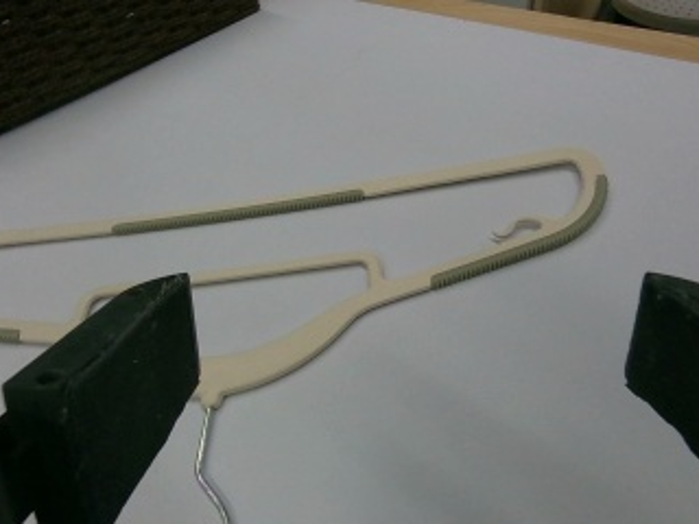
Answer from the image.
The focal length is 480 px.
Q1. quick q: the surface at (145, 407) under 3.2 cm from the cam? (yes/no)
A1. no

